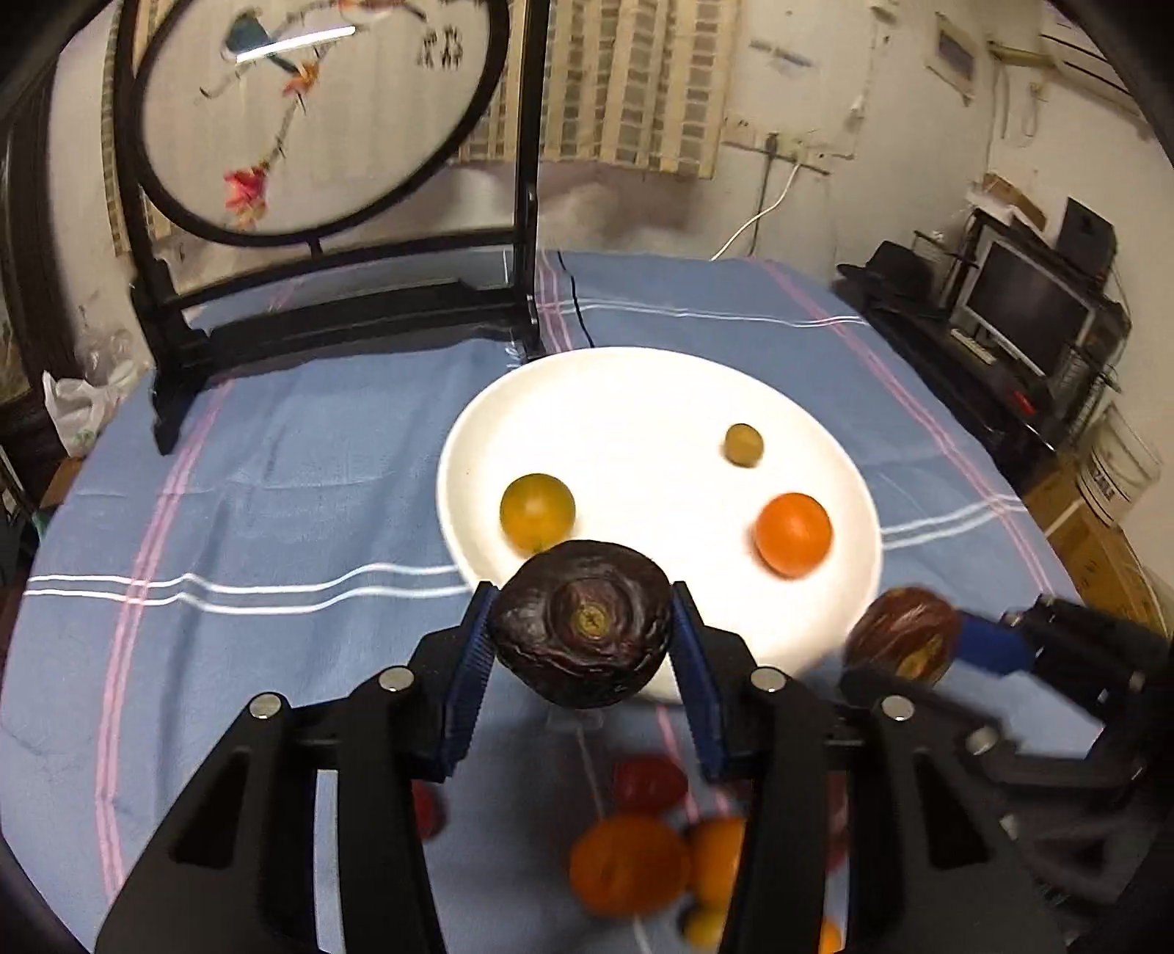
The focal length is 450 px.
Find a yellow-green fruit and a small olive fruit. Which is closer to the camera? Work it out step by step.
Yellow-green fruit: pixel (537, 512), depth ≈ 21.0 cm
Small olive fruit: pixel (742, 443), depth ≈ 27.9 cm
Compare the depths: 21.0 < 27.9
Closer to the camera: yellow-green fruit
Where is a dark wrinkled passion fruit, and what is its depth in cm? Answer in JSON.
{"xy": [579, 623], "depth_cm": 10.1}
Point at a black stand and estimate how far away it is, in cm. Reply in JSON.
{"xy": [322, 315], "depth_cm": 31.3}
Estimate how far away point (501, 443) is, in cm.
27.1
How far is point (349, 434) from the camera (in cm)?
28.8
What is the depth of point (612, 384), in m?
0.318
